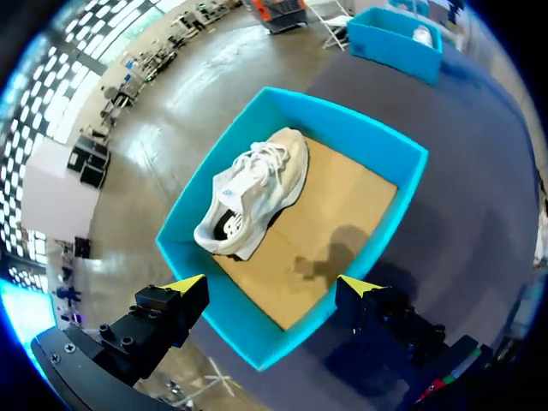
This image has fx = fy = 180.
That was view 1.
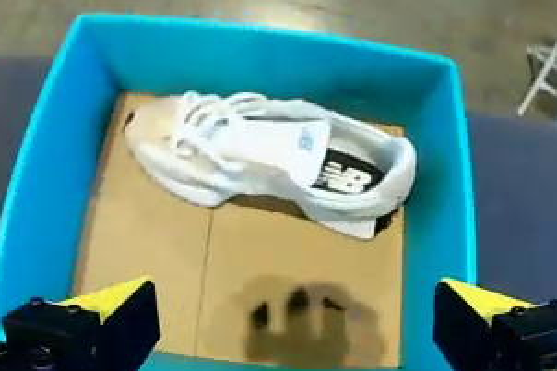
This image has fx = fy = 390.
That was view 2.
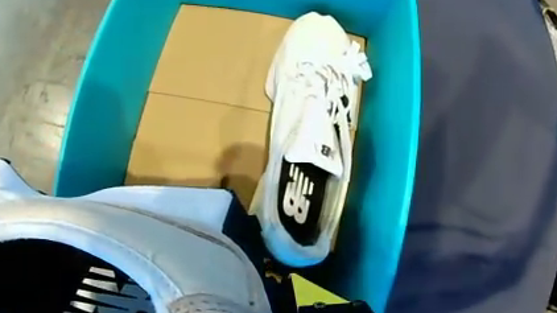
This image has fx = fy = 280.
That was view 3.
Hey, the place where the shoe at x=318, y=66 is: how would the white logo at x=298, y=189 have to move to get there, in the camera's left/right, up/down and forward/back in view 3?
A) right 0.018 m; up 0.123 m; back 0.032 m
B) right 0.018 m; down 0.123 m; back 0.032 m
A
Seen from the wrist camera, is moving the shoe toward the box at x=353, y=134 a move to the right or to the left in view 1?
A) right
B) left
A
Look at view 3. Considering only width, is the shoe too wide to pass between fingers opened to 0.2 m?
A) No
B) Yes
A
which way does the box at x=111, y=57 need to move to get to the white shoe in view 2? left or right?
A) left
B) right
B
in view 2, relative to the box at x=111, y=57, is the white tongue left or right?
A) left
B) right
B
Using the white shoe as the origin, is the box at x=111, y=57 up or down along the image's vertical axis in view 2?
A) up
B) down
A
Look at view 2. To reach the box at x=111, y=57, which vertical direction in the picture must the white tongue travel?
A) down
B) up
B
